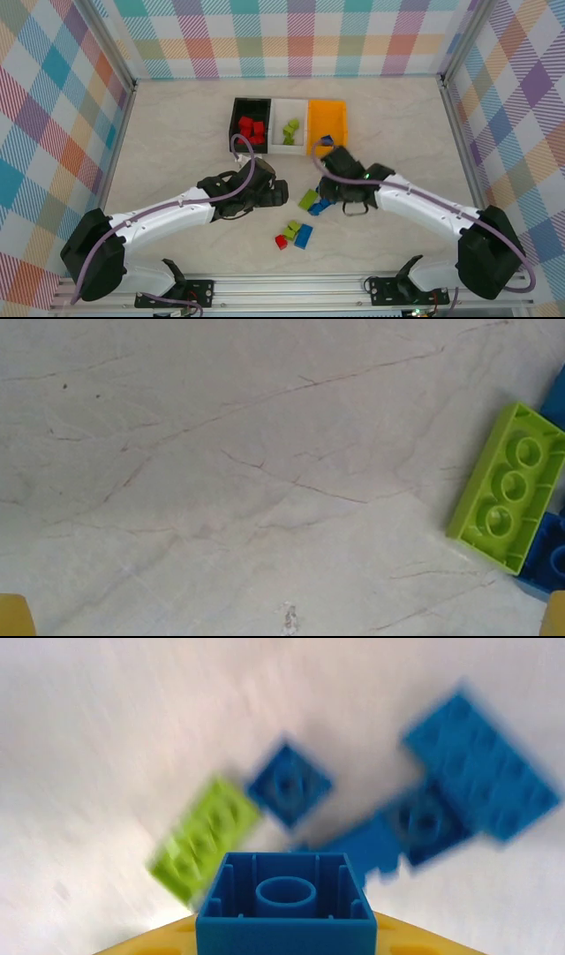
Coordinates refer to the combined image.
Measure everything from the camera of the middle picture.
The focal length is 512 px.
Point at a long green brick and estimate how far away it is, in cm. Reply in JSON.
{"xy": [511, 487], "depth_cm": 21.0}
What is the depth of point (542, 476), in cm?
21.3
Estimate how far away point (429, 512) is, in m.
0.209
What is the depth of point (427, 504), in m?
0.209
